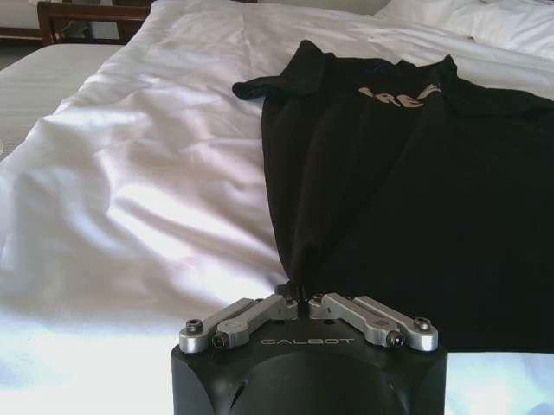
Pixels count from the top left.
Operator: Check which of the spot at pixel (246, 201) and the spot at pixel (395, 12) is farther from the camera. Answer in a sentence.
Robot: Measured from the camera, the farther of the spot at pixel (246, 201) and the spot at pixel (395, 12) is the spot at pixel (395, 12).
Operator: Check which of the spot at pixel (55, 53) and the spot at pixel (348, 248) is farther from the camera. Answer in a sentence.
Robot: Measured from the camera, the farther of the spot at pixel (55, 53) and the spot at pixel (348, 248) is the spot at pixel (55, 53).
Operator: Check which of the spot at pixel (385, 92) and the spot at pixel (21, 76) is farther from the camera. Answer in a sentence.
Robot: Measured from the camera, the farther of the spot at pixel (385, 92) and the spot at pixel (21, 76) is the spot at pixel (21, 76).
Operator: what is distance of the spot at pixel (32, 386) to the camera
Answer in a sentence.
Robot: In this image, the depth of the spot at pixel (32, 386) is roughly 7.7 inches.
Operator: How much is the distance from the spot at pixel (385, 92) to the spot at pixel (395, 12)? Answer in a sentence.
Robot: Measured point to point, the spot at pixel (385, 92) and the spot at pixel (395, 12) are 49.0 inches apart.
